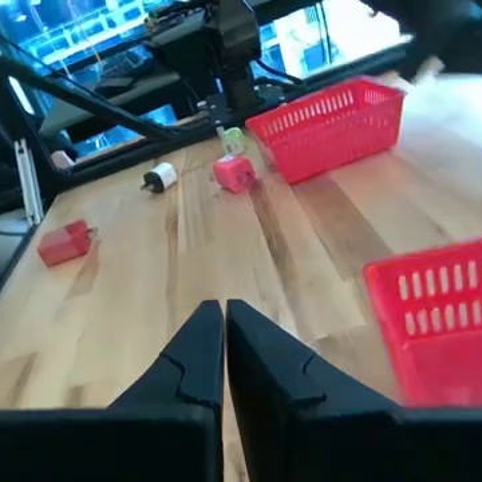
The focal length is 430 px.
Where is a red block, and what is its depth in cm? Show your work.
Position in the image: (232, 168)
Edges: (214, 174), (255, 174)
Size in the image = 255 - 214 = 41 px
Actual size ~ 4.7 cm
Distance from the camera = focal length * actual size / size in the image = 430 * 4.7 / 41 = 49.3 cm
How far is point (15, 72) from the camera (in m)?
0.663
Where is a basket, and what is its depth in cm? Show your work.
Position in the image: (336, 126)
Edges: (265, 152), (402, 102)
Size in the image = sqrt((402 - 265)**2 + (152 - 102)**2) = 146 px
Actual size ~ 14.6 cm
Distance from the camera = focal length * actual size / size in the image = 430 * 14.6 / 146 = 43.0 cm
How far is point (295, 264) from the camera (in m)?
0.361
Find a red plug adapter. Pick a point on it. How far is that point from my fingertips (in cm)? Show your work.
Where the fingertips would meet: at (232, 315), depth ~ 10.9 cm
Red plug adapter: at (66, 243), depth ~ 51.4 cm
Ahead = object depth - fingertip depth = 51.4 - 10.9 = 40.5 cm
Right of the fingertips ~ -15.7 cm
Down from the fingertips ~ -1.6 cm
Distance = sqrt(ahead**2 + right**2 + down**2) = sqrt(40.5**2 + (-15.7)**2 + (-1.6)**2) = 43.5 cm
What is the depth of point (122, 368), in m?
0.329
